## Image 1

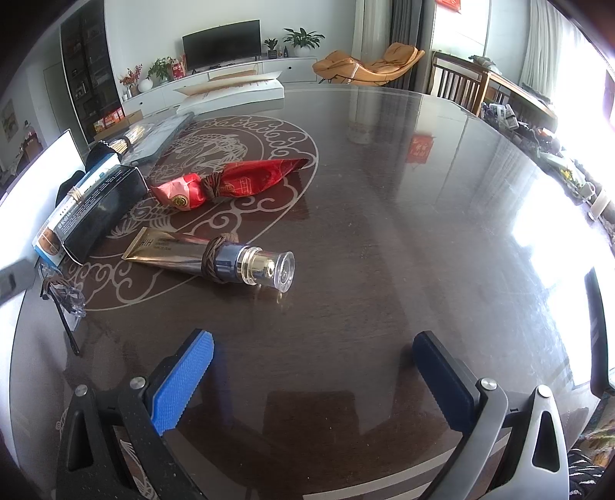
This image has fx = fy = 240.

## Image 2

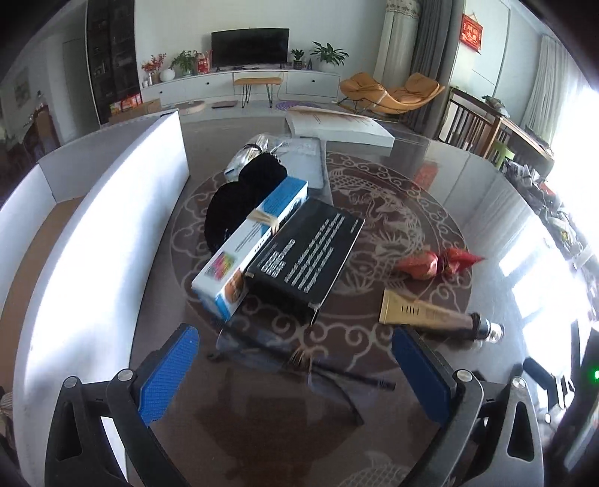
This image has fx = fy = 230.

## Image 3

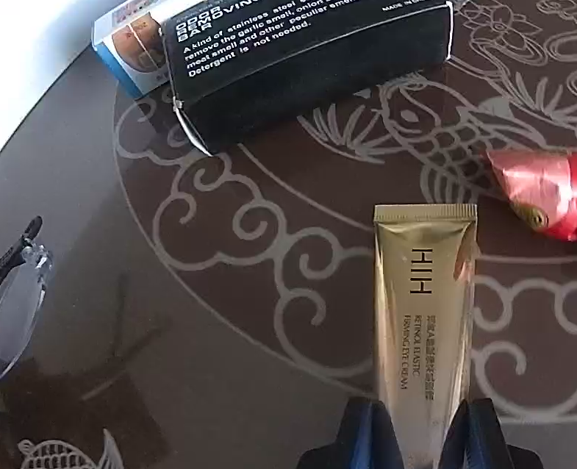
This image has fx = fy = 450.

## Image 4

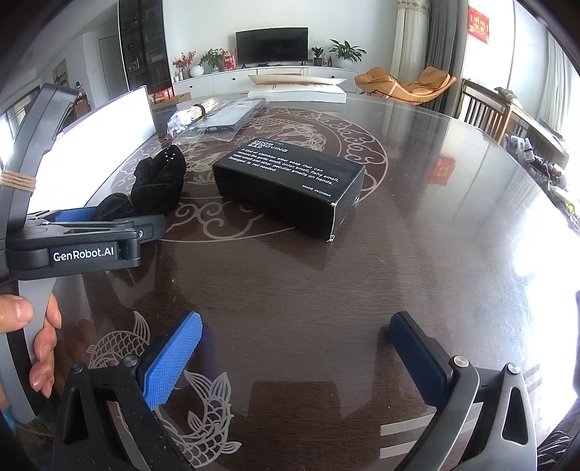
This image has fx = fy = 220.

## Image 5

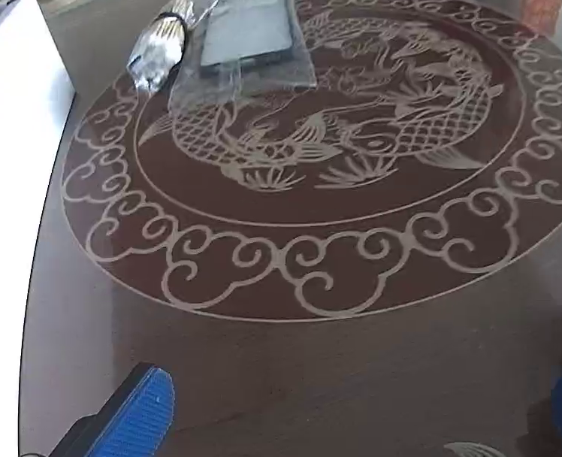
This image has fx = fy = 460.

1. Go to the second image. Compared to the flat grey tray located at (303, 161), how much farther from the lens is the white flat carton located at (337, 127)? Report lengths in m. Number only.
0.07
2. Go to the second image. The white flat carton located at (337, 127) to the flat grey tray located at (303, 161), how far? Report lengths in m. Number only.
0.14
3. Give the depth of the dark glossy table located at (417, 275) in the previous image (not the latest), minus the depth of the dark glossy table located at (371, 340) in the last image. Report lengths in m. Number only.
-0.05
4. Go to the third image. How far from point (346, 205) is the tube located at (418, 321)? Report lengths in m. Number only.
0.06
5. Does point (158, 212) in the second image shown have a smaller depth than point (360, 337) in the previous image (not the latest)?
no
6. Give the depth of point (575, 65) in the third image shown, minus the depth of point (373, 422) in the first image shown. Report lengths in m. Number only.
0.07
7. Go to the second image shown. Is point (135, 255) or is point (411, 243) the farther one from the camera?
point (411, 243)
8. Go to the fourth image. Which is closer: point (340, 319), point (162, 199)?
point (340, 319)
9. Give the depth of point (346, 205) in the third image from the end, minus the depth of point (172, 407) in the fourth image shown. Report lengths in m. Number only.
0.08
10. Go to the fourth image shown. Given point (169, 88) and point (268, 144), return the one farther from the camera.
point (169, 88)
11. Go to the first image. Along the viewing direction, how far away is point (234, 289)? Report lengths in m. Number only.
0.14
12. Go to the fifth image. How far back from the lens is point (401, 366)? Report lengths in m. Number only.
0.18
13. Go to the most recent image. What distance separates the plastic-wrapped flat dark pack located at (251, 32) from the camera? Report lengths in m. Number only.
0.35
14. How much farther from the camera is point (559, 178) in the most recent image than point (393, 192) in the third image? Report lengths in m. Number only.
0.06
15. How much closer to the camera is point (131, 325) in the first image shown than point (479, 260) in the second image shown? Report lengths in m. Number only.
0.09
